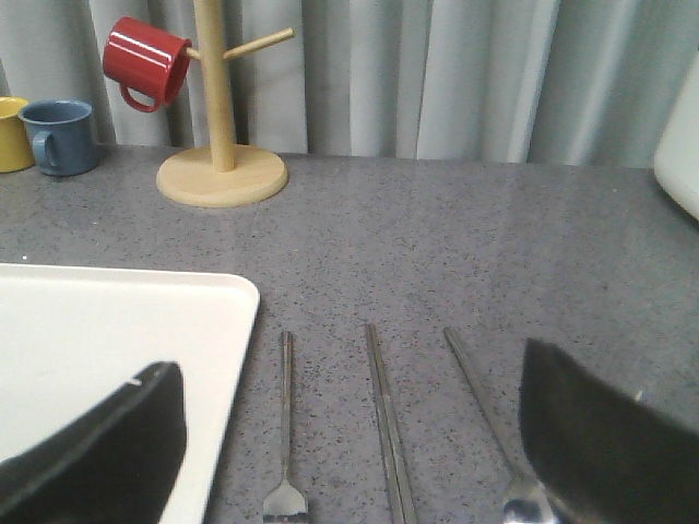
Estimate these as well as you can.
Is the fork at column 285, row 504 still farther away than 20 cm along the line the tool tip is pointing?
No.
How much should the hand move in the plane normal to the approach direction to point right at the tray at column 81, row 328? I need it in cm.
20.7 cm left, then 13.1 cm down.
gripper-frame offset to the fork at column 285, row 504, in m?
0.037 m left, then 0.166 m down, then 0.133 m forward.
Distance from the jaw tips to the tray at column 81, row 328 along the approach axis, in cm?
About 26.8 cm.
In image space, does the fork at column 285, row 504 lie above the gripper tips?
No.
